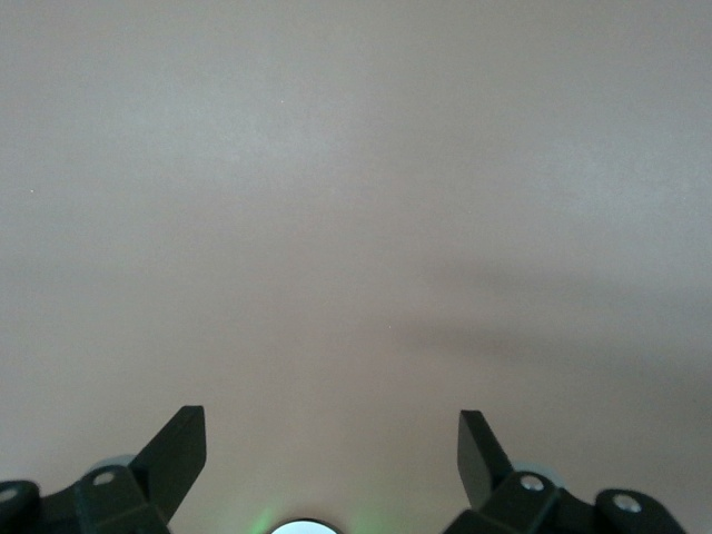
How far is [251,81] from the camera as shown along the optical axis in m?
0.57

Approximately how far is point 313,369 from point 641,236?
494 mm

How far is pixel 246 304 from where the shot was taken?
61.9cm

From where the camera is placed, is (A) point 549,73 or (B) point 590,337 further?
(B) point 590,337

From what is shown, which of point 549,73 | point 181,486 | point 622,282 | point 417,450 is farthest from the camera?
point 417,450

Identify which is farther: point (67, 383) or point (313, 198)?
point (67, 383)

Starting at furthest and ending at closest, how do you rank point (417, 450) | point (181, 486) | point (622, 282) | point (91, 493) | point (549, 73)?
point (417, 450) > point (622, 282) > point (549, 73) > point (181, 486) > point (91, 493)

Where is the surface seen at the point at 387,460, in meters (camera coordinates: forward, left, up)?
(0.648, -0.043, -0.284)

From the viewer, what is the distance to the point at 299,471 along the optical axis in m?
0.66

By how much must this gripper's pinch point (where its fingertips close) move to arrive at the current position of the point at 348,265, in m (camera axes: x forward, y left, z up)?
(0.441, 0.005, 0.071)

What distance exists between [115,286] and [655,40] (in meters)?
0.80

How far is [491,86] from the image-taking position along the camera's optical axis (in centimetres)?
56.3

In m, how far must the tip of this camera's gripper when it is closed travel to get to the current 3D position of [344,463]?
0.54

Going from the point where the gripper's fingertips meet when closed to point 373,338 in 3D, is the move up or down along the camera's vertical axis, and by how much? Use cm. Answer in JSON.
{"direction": "down", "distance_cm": 3.4}

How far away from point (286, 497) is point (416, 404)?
254 mm

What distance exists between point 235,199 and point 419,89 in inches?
11.41

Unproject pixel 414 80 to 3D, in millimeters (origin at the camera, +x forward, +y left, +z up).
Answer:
(565, -72, 251)

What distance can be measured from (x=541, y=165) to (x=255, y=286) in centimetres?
42.7

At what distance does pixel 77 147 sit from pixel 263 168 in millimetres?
262

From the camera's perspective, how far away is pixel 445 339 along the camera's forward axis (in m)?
0.62

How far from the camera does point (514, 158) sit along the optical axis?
0.58 metres

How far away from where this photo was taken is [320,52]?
0.56 m

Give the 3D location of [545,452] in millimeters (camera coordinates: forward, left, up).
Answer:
(634, -276, -267)

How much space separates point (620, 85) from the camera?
0.56 m

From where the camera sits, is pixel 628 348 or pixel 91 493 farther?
pixel 628 348

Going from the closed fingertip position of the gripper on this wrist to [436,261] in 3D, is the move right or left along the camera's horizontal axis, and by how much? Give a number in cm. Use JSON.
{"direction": "right", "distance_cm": 11.8}

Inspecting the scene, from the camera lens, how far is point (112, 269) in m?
0.62
